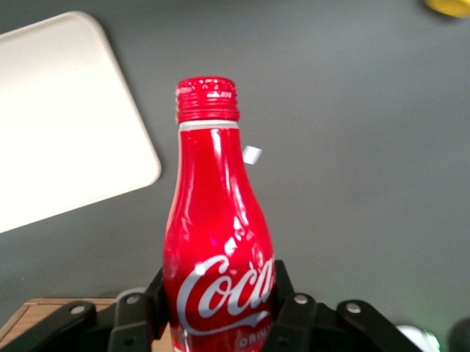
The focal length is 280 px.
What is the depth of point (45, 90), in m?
0.420
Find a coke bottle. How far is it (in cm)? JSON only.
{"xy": [217, 242], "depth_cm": 10.7}
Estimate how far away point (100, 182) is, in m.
0.473
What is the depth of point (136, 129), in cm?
44.8
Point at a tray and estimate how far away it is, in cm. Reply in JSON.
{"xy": [66, 125], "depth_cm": 43.8}
